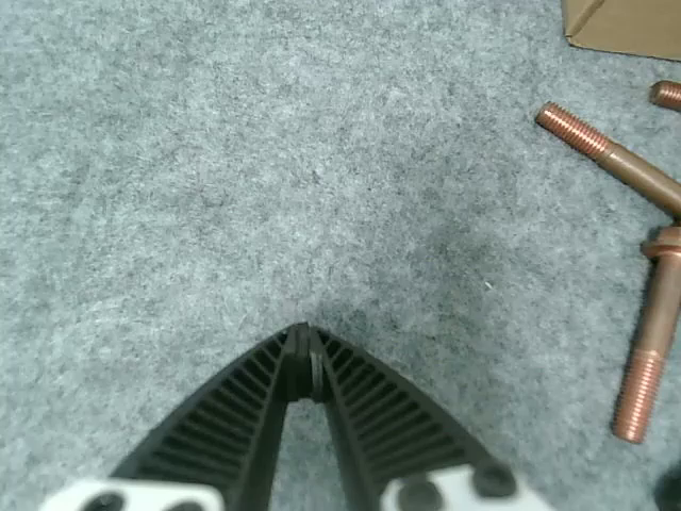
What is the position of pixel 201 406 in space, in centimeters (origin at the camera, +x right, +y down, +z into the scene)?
(-2.7, 3.0, 9.6)

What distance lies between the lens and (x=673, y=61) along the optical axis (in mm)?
201

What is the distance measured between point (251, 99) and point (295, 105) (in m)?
0.015

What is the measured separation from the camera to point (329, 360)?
111 millimetres

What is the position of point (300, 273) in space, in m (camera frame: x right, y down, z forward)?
(-0.012, 0.006, 0.156)

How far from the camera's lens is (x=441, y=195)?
170 mm

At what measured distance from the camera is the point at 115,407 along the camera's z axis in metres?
0.138

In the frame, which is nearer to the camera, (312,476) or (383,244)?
(312,476)

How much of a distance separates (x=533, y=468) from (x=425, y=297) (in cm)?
6.3

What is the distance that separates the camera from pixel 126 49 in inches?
6.56

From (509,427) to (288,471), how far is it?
0.231ft

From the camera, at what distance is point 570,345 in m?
0.163

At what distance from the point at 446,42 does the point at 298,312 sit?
0.120 meters

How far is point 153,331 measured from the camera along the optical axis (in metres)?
0.145

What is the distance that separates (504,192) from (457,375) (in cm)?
6.8

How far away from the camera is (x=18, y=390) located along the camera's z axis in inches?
5.36

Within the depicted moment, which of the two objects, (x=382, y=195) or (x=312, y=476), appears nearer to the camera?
(x=312, y=476)

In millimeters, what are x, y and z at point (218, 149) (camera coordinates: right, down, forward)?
(-41, -36, 163)

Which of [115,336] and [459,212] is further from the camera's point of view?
[459,212]

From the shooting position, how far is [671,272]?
0.541 feet

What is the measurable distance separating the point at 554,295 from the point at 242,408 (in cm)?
11.9
